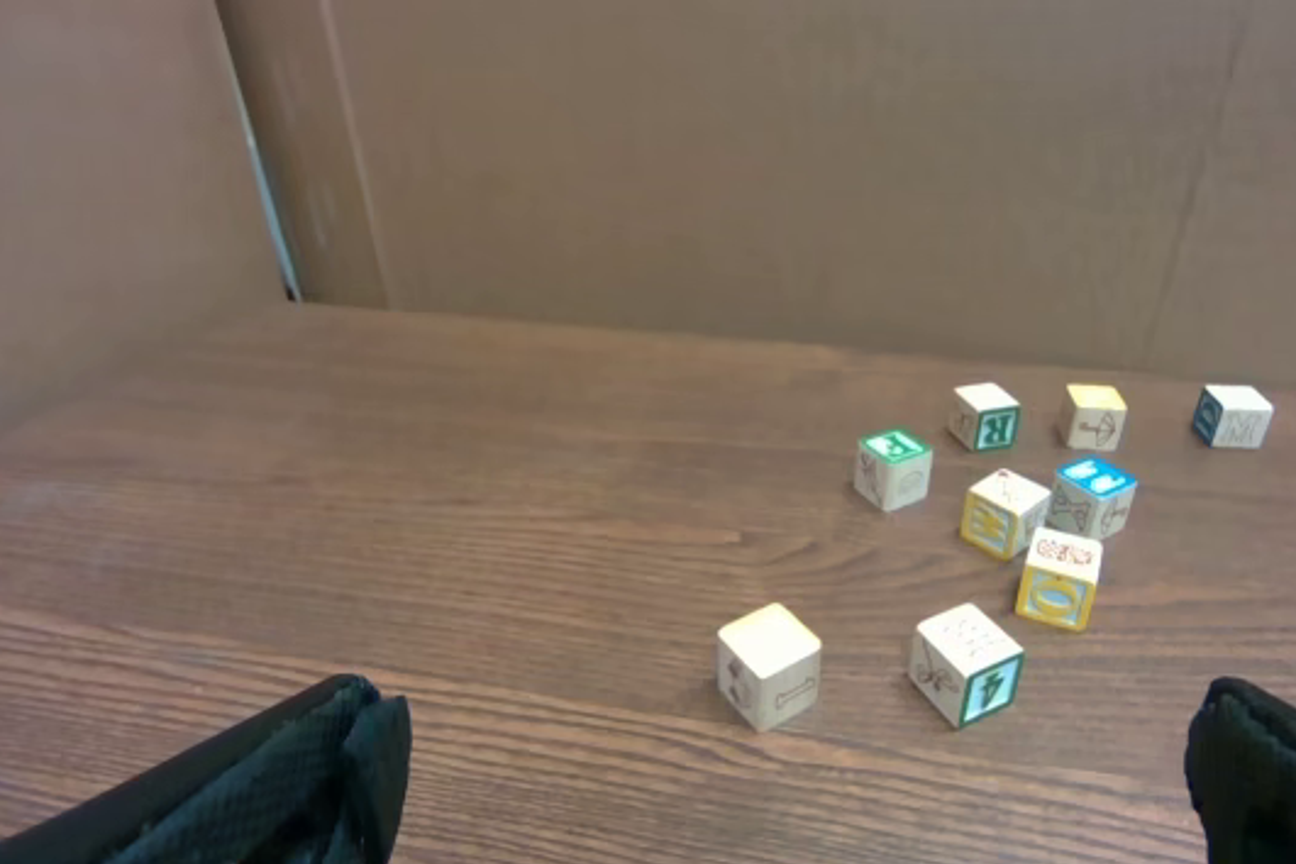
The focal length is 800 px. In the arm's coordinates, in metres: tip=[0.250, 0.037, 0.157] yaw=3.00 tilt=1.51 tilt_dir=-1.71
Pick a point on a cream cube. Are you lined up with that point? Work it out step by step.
Cream cube: at (770, 665)
Where the gripper would land if it went straight down: below the picture
Gap right in the picture ≈ 0.006 m
Gap up in the picture ≈ 0.144 m
Picture right, in the arm's axes = (cos(yaw), sin(yaw)) = (cos(3.00), sin(3.00)) = (-0.990, 0.141)
Picture up, in the arm's axes = (-sin(yaw), cos(yaw)) = (-0.141, -0.990)
Move = gap right × picture right + gap up × picture up = 0.006 × (-0.990, 0.141) + 0.144 × (-0.141, -0.990) = (-0.026, -0.142) m
New position = tip + move = (0.250, 0.037) + (-0.026, -0.142) = (0.224, -0.105) m
Length of the move = √((-0.026)² + (-0.142)²) = 0.144 m
Lined up (within 0.02 m)? 0.144 ≥ 0.02, so no
